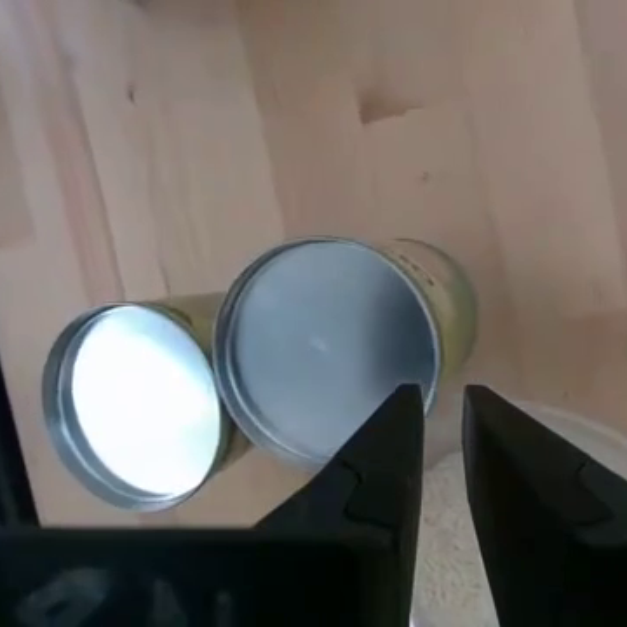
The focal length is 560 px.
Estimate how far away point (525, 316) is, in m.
0.237
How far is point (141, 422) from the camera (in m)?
0.179
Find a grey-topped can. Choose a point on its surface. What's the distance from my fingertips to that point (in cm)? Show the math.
Where the fingertips would meet: pixel (451, 408), depth ~ 10.9 cm
Grey-topped can: pixel (145, 436), depth ~ 17.9 cm
Forward = object depth - fingertip depth = 17.9 - 10.9 = 7.0 cm
Right of the fingertips ~ -9.1 cm
Down from the fingertips ~ 2.1 cm
Distance = sqrt(forward**2 + right**2 + down**2) = sqrt(7.0**2 + (-9.1)**2 + 2.1**2) = 11.7 cm
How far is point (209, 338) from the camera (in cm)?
17.4
